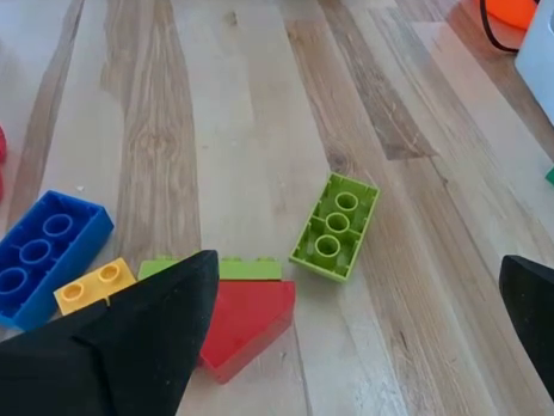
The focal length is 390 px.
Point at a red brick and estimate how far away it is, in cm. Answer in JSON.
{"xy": [242, 326], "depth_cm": 16.5}
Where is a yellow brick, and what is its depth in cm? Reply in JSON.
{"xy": [96, 288], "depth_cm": 17.6}
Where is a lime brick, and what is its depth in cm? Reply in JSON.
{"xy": [336, 226], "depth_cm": 21.9}
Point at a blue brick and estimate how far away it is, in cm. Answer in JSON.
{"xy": [26, 251], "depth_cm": 18.4}
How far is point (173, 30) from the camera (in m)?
0.342
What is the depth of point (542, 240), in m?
0.251
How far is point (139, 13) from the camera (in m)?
0.352
